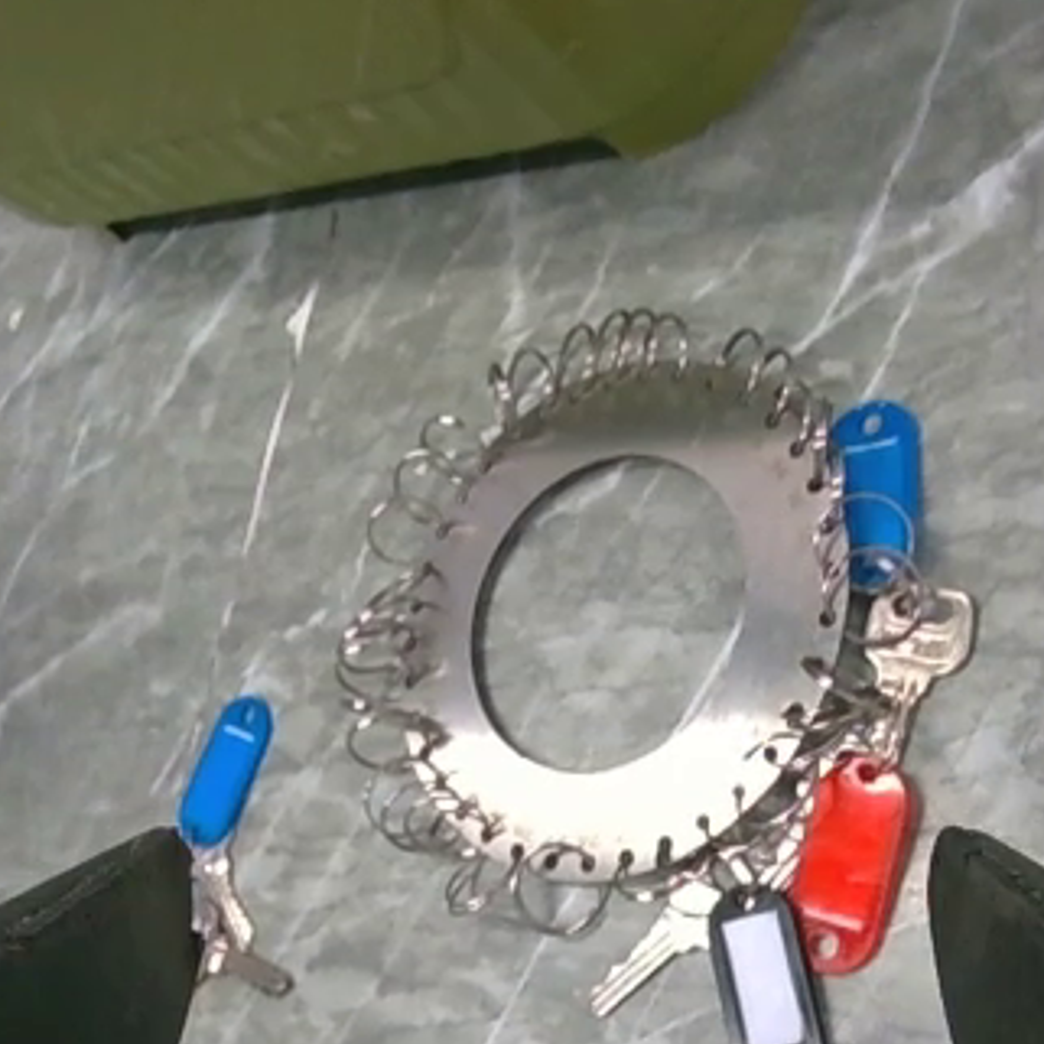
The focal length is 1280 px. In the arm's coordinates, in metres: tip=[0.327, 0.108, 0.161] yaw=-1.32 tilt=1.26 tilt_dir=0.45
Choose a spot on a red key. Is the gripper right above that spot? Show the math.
Red key: at (863, 804)
Spot straight below the gripper: (956, 983)
Offset right in the picture ~ -0.016 m
Offset up in the picture ~ 0.039 m
Picture right, in the arm's axes = (cos(yaw), sin(yaw)) = (cos(-1.32), sin(-1.32)) = (0.248, -0.969)
Picture up, in the arm's axes = (-sin(yaw), cos(yaw)) = (0.969, 0.248)
Move = offset right * picture right + offset up * picture up = -0.016 * (0.248, -0.969) + 0.039 * (0.969, 0.248) = (0.034, 0.025) m
Goal = tip + move = (0.327, 0.108) + (0.034, 0.025) = (0.361, 0.133) m
Distance to move = sqrt(0.034**2 + 0.025**2) = 0.042 m
Lined up (within 0.02 m)? 0.042 >= 0.02, so no
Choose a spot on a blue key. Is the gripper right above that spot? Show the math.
Blue key: at (879, 437)
Spot straight below the gripper: (956, 983)
Offset right in the picture ~ -0.005 m
Offset up in the picture ~ 0.129 m
Picture right, in the arm's axes = (cos(yaw), sin(yaw)) = (cos(-1.32), sin(-1.32)) = (0.248, -0.969)
Picture up, in the arm's axes = (-sin(yaw), cos(yaw)) = (0.969, 0.248)
Move = offset right * picture right + offset up * picture up = -0.005 * (0.248, -0.969) + 0.129 * (0.969, 0.248) = (0.124, 0.037) m
Goal = tip + move = (0.327, 0.108) + (0.124, 0.037) = (0.451, 0.145) m
Distance to move = sqrt(0.124**2 + 0.037**2) = 0.129 m
Lined up (within 0.02 m)? 0.129 >= 0.02, so no
